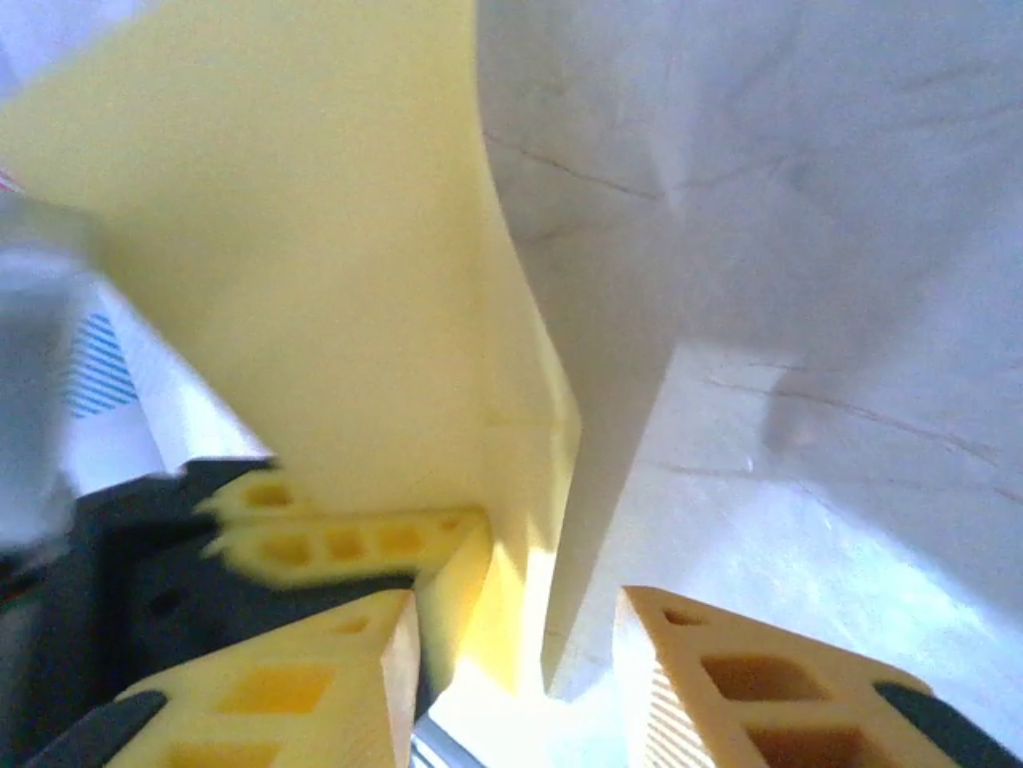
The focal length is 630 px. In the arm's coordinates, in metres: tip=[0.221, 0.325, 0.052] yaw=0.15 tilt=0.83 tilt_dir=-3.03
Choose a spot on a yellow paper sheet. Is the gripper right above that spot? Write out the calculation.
Yellow paper sheet: at (432, 399)
Where the gripper would land: (682, 503)
Offset right in the picture ≈ -0.055 m
Offset up in the picture ≈ 0.008 m
Picture right, in the arm's axes = (cos(yaw), sin(yaw)) = (cos(0.15), sin(0.15)) = (0.989, 0.149)
Picture up, in the arm's axes = (-sin(yaw), cos(yaw)) = (-0.149, 0.989)
Move = offset right × picture right + offset up × picture up = -0.055 × (0.989, 0.149) + 0.008 × (-0.149, 0.989) = (-0.056, 0.000) m
New position = tip + move = (0.221, 0.325) + (-0.056, 0.000) = (0.165, 0.325) m
Distance to move = √((-0.056)² + 0.000²) = 0.056 m
Lined up (within 0.02 m)? 0.056 ≥ 0.02, so no
